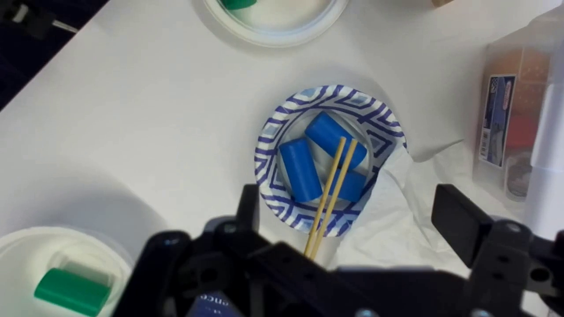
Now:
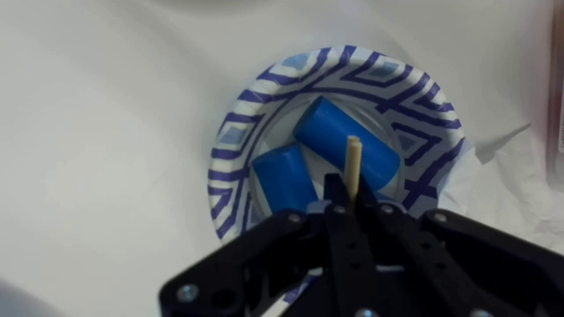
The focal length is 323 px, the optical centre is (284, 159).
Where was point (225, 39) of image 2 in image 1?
[271, 73]
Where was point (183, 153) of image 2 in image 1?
[240, 136]
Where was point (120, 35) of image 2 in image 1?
[214, 67]
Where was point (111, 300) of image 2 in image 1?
[191, 216]
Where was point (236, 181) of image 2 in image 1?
[270, 155]
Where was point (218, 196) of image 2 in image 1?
[259, 162]
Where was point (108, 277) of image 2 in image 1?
[191, 202]
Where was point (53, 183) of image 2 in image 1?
[169, 145]
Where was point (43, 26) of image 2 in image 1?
[176, 60]
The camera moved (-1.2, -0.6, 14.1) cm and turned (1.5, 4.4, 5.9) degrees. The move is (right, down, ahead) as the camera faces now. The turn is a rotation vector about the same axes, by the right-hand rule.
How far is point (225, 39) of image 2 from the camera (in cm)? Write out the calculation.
Same point in image 1: (271, 73)
Lens distortion: small
Corrected for the turn = (271, 73) rotated by (-1.5, -4.4, -5.9) degrees = (238, 84)
Parallax in y = 84 - 39 = 45 px
Pixels from centre = 84 - 159 = -75 px
Depth = (focal length × move down - pixels from centre × move ahead) / parallax = (323 × (-0.6) - (-75) × 14.1) / 45 = (-193.8 - (-1057.5)) / 45 = 863.7 / 45 = 19.2 cm
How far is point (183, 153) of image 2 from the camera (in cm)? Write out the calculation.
Same point in image 1: (240, 136)
Lens distortion: small
Corrected for the turn = (240, 136) rotated by (-1.5, -4.4, -5.9) degrees = (213, 150)
Parallax in x = 213 - 183 = 30 px
Pixels from centre = 213 - 284 = -71 px
Depth = (focal length × move right - pixels from centre × move ahead) / parallax = (323 × (-1.2) - (-71) × 14.1) / 30 = (-387.6 - (-1001.1)) / 30 = 613.5 / 30 = 20.4 cm
